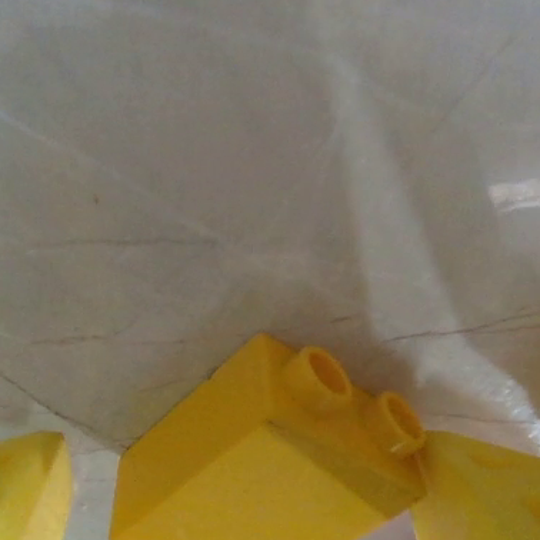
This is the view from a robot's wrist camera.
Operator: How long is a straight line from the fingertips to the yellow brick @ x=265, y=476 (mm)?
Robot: 15 mm
